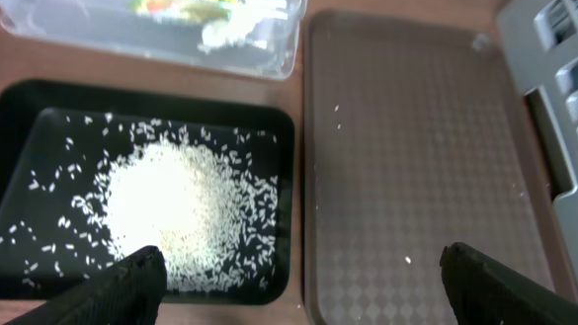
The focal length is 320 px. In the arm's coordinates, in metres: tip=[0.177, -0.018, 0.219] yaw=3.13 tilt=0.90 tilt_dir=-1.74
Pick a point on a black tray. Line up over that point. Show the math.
Black tray: at (41, 111)
Going straight down, the gripper lands at: (250, 282)
Error right in the image: about -0.221 m
Error up in the image: about 0.154 m
Image right, in the arm's axes = (cos(yaw), sin(yaw)) = (cos(3.13), sin(3.13)) = (-1.000, 0.012)
Image up, in the arm's axes = (-sin(yaw), cos(yaw)) = (-0.012, -1.000)
Move = error right * image right + error up * image up = -0.221 * (-1.000, 0.012) + 0.154 * (-0.012, -1.000) = (0.219, -0.157) m
Goal = tip + move = (0.177, -0.018) + (0.219, -0.157) = (0.396, -0.175) m
Distance to move = sqrt(0.219^2 + (-0.157)^2) = 0.269 m
Lined up before the move (within 0.02 m)? 0.269 >= 0.02, so no
